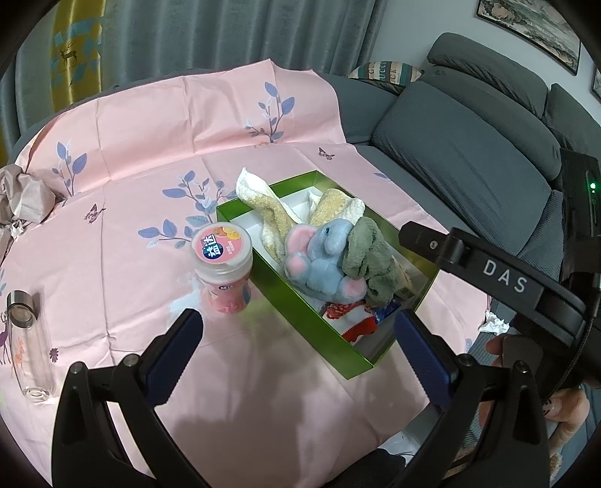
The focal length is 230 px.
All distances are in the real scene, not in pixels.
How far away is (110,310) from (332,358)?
0.988ft

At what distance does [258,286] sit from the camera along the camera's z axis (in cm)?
29.5

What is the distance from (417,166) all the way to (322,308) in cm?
61.8

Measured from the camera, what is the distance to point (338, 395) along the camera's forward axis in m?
0.223

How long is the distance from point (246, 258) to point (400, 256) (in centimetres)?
24.9

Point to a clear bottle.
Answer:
(28, 349)

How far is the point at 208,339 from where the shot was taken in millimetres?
244

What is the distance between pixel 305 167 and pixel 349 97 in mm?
402

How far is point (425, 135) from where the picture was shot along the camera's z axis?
0.631 metres

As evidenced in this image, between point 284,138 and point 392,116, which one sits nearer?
point 284,138

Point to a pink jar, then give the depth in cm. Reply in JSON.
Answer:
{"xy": [225, 270], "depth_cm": 20.0}

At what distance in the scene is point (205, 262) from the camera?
0.647ft

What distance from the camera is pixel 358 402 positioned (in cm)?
21.9

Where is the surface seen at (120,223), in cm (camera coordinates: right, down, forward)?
(-32.9, -4.2, 32.5)

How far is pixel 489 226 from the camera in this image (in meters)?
0.524

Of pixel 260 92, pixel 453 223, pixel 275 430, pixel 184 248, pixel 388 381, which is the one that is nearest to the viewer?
pixel 275 430

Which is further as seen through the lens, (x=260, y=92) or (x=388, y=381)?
(x=260, y=92)

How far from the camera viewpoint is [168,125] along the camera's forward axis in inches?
17.27

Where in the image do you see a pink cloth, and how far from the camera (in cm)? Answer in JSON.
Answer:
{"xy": [150, 157], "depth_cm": 45.5}

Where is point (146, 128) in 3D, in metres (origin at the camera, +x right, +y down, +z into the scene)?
(-0.373, -0.282, 0.409)

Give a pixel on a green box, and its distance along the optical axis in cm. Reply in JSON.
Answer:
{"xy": [300, 300], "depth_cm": 22.5}
